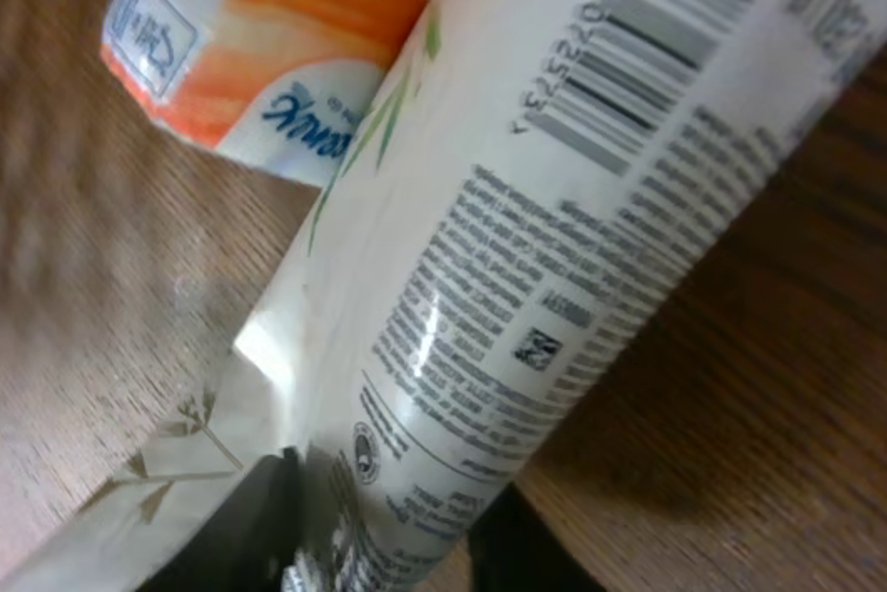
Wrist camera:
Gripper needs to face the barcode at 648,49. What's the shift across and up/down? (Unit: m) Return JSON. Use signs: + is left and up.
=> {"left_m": -0.025, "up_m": 0.071}
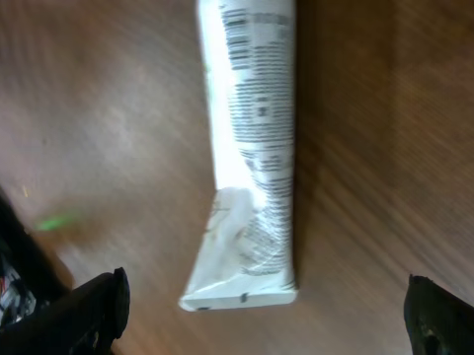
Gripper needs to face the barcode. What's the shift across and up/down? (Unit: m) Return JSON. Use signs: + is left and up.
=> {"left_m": 0.011, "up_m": 0.076}
